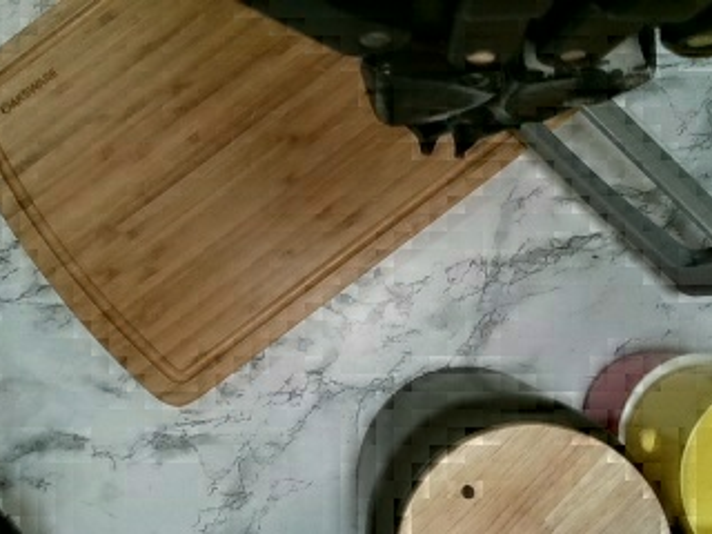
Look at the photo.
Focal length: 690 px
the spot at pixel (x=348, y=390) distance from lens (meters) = 0.512
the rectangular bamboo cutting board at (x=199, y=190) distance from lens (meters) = 0.495
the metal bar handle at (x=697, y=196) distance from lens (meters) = 0.445
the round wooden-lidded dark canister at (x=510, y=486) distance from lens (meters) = 0.356
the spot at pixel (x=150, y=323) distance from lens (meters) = 0.493
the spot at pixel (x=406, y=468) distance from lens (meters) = 0.368
